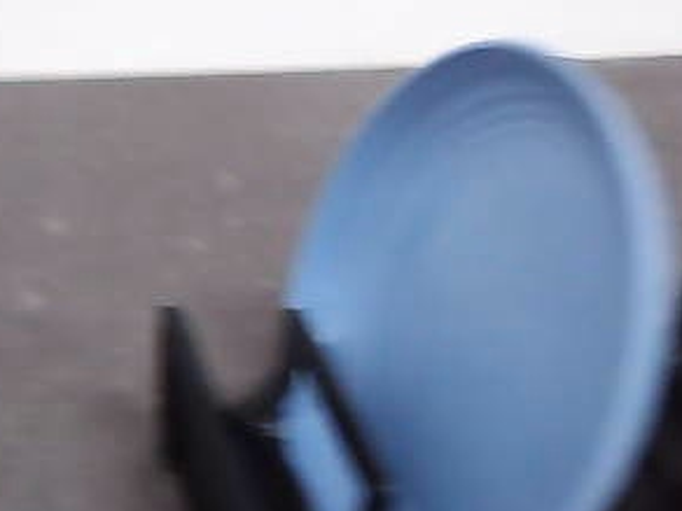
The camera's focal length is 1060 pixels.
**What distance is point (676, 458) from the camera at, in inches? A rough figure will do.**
17 in.

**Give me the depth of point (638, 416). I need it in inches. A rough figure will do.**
12 in.

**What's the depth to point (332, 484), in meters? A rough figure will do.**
0.41 m.

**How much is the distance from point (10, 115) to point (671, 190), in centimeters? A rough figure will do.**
43 cm.

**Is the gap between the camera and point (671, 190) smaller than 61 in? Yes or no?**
Yes.

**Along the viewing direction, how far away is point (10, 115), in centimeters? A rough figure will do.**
70 cm.

